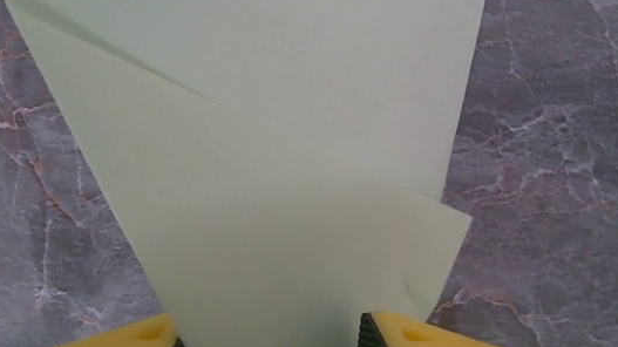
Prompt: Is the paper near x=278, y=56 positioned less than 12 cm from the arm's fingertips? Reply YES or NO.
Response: YES

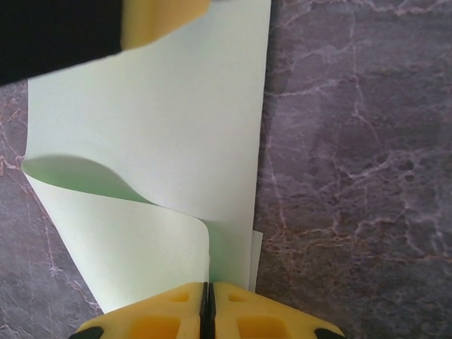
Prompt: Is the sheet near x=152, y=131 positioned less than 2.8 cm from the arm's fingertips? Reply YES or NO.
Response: NO

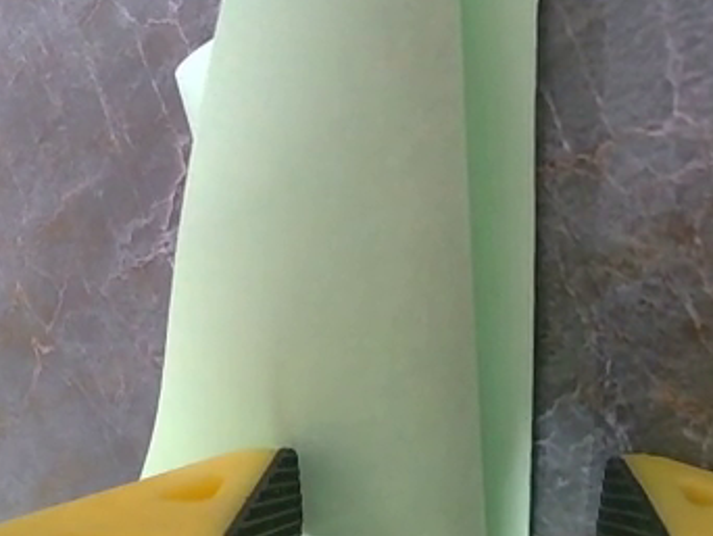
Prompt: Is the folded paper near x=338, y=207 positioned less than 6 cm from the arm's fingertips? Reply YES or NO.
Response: YES

